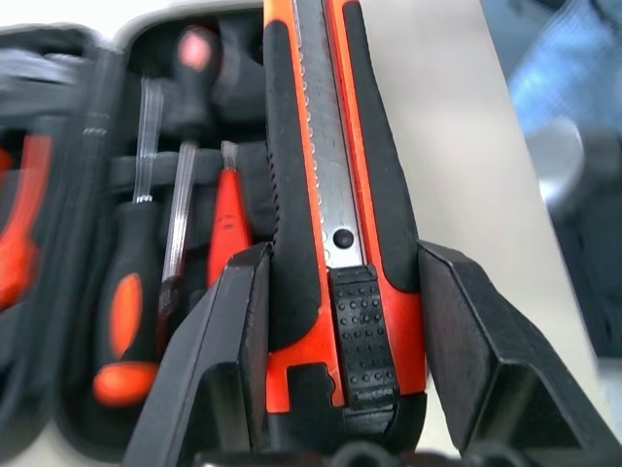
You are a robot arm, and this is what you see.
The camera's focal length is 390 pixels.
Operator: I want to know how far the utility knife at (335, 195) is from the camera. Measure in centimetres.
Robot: 10.6 centimetres
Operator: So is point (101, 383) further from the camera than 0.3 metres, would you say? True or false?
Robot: False
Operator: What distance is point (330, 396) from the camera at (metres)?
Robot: 0.087 metres
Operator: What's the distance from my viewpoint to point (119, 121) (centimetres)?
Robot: 20.2 centimetres
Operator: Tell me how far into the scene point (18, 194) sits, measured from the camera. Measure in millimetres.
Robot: 184 millimetres
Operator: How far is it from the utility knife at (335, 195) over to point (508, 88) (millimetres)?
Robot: 189 millimetres
